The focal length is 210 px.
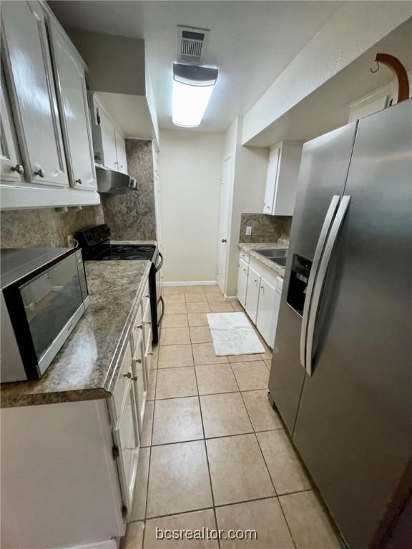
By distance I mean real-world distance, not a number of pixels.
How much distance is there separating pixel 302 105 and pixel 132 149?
2.02 m

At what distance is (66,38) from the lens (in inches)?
43.7

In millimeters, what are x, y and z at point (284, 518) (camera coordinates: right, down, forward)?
(409, 1275, 1115)

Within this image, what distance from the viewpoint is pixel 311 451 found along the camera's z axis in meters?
1.18

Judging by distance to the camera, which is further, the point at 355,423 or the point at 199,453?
the point at 199,453

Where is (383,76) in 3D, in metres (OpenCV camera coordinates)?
(0.95, -1.07, 1.15)

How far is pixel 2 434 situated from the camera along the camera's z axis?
2.21 ft

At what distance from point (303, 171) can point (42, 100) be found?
1315mm

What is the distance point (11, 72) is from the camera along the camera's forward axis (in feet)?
2.39

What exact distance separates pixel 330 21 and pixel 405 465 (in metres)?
2.11

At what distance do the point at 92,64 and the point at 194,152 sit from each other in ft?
6.88

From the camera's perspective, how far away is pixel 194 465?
1319 mm

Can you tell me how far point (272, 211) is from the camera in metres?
2.77

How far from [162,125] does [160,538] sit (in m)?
3.99

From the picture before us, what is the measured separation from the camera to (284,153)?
2.52 meters

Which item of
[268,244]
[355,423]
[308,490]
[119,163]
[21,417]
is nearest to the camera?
[21,417]

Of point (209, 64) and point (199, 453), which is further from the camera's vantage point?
point (209, 64)

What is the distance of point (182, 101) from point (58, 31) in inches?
46.4

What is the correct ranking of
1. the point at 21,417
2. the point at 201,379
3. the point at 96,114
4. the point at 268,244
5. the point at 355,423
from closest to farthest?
the point at 21,417, the point at 355,423, the point at 96,114, the point at 201,379, the point at 268,244

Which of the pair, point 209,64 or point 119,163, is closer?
point 209,64

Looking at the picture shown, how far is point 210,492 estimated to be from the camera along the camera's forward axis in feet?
3.96

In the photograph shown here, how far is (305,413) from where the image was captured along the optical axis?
4.04 feet

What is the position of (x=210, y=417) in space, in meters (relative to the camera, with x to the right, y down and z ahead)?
(0.04, 1.08, 1.62)
